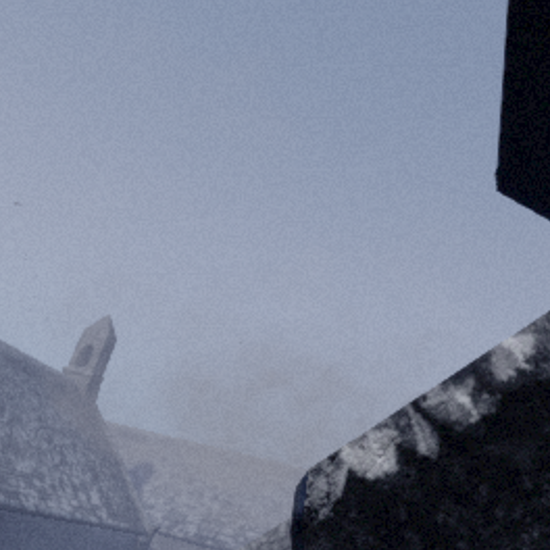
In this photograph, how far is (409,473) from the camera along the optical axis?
65.1 inches

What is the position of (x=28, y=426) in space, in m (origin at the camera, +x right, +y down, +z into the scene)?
(-10.41, 6.23, 31.26)

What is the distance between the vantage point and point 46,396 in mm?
35042

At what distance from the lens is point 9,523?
87.6 ft

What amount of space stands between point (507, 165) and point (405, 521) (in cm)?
461

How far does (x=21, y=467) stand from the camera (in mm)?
28668

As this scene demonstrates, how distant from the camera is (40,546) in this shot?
2881 centimetres

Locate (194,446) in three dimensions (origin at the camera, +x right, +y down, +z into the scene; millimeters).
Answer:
(-5730, 12704, 54098)

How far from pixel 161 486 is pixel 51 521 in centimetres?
2111

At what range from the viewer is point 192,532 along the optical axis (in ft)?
150

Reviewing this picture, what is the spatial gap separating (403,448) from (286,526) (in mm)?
7638

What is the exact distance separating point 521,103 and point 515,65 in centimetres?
45

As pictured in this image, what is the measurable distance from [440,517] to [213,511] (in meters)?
48.2

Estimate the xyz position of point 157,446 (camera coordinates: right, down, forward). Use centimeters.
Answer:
(-853, 1260, 5406)

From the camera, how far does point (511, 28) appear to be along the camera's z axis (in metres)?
4.13

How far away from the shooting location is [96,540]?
107ft

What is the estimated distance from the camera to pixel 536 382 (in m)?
1.75
